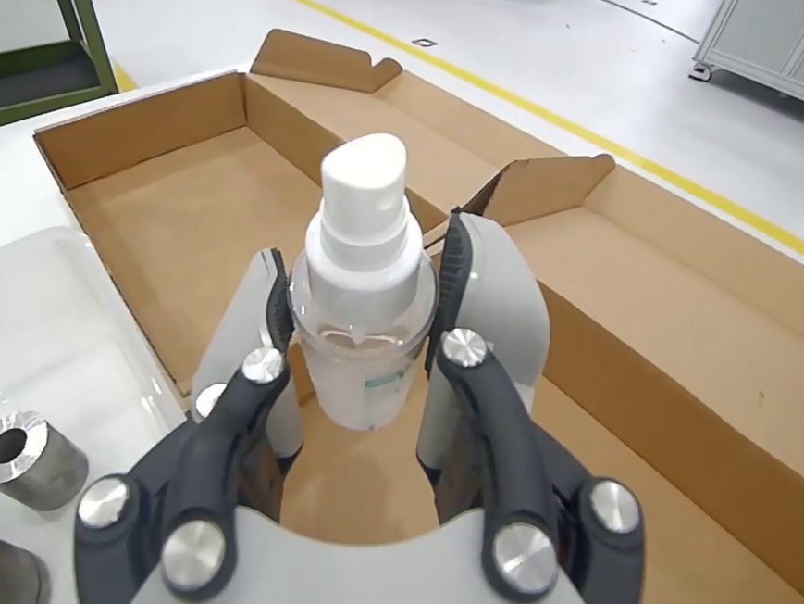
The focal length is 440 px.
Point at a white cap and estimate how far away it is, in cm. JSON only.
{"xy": [363, 240], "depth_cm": 8.9}
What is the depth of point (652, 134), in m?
1.671
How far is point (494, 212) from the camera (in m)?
0.315
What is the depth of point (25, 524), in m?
0.233
